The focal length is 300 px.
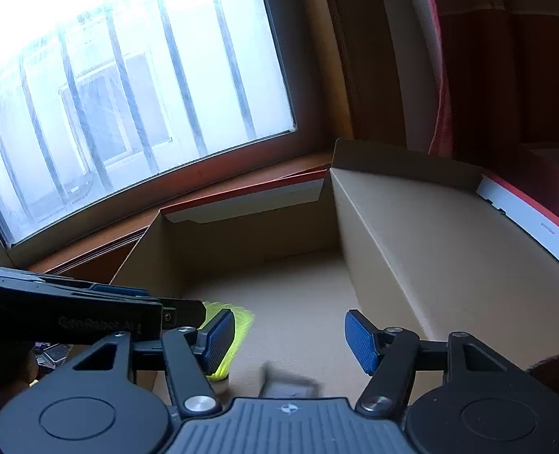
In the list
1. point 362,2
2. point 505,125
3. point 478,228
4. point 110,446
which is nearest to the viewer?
point 110,446

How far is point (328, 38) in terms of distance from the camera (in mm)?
411

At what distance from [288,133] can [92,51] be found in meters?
0.471

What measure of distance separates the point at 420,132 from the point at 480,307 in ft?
1.359

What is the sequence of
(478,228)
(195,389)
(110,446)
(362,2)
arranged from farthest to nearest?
1. (362,2)
2. (478,228)
3. (195,389)
4. (110,446)

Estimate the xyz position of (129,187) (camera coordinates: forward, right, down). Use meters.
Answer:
(0.483, -0.263, -0.072)

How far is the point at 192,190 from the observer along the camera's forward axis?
0.514 m

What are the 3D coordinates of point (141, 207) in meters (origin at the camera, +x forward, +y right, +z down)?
(0.494, -0.245, -0.037)

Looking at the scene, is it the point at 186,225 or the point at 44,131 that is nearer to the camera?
the point at 186,225

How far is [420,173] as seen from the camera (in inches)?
14.97

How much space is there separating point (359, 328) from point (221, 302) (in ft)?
0.986

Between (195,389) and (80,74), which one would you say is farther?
(80,74)

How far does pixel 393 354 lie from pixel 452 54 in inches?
18.37

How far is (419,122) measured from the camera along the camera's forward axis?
472mm

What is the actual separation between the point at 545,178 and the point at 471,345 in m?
0.474

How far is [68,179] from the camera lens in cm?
55.5

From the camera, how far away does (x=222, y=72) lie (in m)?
0.584

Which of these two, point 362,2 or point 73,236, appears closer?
point 362,2

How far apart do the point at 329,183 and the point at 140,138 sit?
43.9 centimetres

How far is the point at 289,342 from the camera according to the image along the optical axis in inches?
11.79

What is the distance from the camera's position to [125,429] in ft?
0.138

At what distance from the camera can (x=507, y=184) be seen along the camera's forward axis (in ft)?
1.070

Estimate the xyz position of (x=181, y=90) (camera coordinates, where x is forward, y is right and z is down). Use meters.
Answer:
(0.574, -0.210, -0.293)
